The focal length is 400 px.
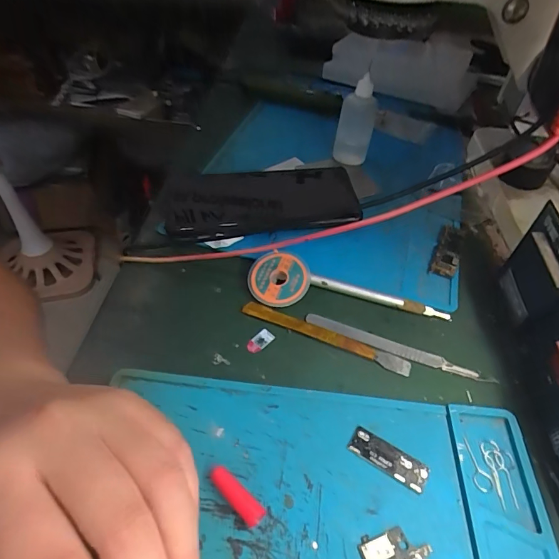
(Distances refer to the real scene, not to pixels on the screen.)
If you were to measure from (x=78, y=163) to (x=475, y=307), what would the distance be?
4.742ft

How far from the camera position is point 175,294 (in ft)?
0.970

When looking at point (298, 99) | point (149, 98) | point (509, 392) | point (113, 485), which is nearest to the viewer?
point (113, 485)

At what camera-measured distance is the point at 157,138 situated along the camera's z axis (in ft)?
3.284

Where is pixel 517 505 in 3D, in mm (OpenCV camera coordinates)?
(125, 119, 210)

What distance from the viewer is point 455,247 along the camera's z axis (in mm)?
334

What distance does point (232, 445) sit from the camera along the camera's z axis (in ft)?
0.737

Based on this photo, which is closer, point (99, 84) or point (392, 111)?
point (392, 111)

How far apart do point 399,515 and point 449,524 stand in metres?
0.026

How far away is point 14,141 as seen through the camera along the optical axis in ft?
3.543

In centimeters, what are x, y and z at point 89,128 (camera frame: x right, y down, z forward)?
(-46.6, -37.1, 97.8)

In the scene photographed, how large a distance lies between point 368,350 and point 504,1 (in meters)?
0.240

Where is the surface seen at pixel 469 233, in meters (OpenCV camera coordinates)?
(0.166, -0.040, 0.349)

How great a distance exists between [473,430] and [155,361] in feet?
0.657

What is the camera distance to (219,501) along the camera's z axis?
205 mm

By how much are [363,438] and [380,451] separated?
11 millimetres

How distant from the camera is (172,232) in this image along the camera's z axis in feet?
1.093

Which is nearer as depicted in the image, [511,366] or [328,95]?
[511,366]

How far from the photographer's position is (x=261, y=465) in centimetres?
21.8

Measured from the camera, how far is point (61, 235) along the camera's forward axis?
1315 mm

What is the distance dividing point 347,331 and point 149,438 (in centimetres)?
15.6

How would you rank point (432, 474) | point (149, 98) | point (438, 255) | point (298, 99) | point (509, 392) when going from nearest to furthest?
point (432, 474), point (509, 392), point (438, 255), point (298, 99), point (149, 98)

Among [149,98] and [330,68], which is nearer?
[330,68]
